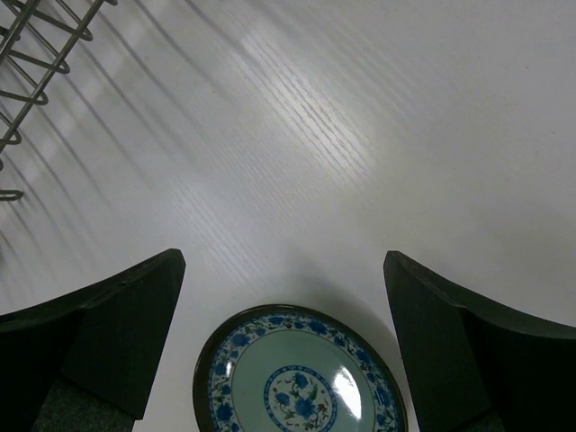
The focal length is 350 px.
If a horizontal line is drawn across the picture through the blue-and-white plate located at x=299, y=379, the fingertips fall above it.
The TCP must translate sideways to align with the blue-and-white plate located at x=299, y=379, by 8 mm right.
